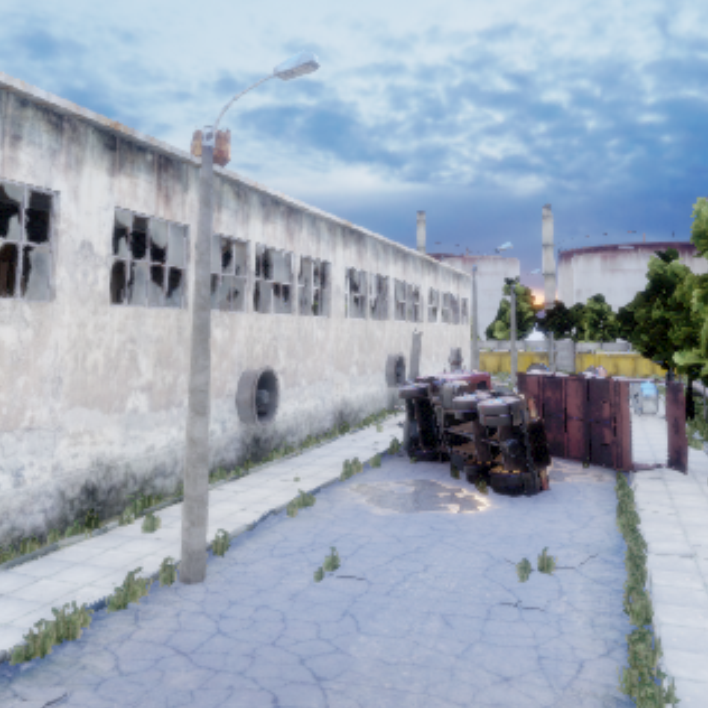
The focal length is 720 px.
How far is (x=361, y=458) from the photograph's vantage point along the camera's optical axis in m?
28.4

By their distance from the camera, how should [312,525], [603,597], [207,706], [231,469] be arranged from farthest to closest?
[231,469] > [312,525] > [603,597] > [207,706]

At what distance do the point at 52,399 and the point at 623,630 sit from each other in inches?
496

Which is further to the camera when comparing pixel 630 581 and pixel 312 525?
pixel 312 525

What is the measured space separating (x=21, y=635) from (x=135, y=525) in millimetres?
6557

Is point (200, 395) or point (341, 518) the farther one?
point (341, 518)

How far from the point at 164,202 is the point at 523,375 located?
1655 centimetres

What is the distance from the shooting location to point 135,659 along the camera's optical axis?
1135 centimetres

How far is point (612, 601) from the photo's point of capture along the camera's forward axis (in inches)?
549

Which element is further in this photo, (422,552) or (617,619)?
(422,552)

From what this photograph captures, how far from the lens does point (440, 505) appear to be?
69.0 feet

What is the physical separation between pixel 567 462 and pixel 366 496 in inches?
379

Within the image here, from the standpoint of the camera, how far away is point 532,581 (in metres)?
15.0

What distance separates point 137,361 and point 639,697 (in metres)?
14.4

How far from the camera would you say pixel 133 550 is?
16577 millimetres

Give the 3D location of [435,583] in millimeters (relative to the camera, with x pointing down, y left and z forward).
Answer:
(4255, -1551, 14746)

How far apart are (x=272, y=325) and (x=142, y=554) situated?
42.0ft

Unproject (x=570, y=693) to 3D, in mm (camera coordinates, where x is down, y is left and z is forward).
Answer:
(4361, -2846, 10433)

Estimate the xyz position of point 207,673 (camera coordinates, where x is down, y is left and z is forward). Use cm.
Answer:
(437, 209, 1098)

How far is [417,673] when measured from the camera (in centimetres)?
1109

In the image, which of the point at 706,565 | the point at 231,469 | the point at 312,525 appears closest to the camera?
the point at 706,565

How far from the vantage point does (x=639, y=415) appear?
4356cm

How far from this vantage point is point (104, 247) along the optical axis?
18196 mm
